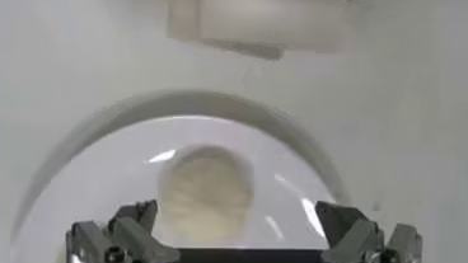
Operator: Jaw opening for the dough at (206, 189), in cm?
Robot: Somewhere near 8.5 cm.
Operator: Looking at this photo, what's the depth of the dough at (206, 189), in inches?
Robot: Looks like 15.5 in.
